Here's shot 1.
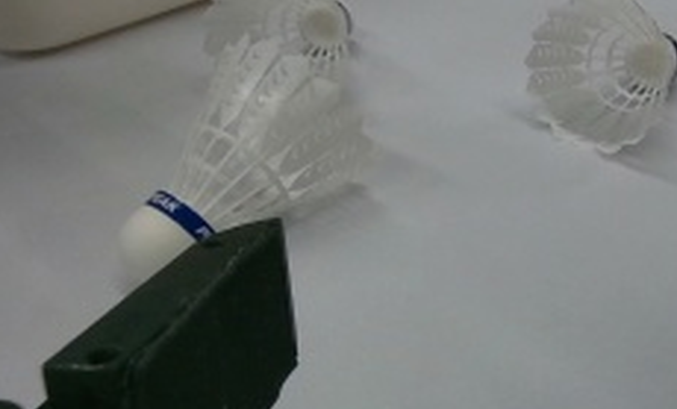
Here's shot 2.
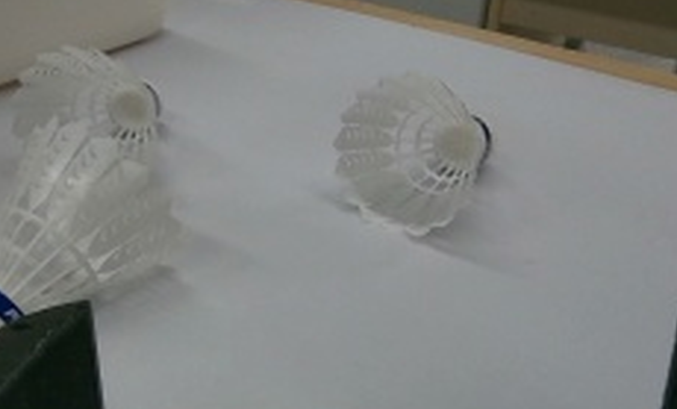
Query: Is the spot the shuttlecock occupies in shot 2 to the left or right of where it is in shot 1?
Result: left
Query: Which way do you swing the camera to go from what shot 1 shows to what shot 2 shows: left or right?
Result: right
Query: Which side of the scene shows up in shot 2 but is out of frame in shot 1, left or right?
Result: right
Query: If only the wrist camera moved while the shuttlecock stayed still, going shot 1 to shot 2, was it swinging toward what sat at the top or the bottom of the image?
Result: the top
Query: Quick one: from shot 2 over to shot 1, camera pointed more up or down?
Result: down
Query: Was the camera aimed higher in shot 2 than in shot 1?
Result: yes
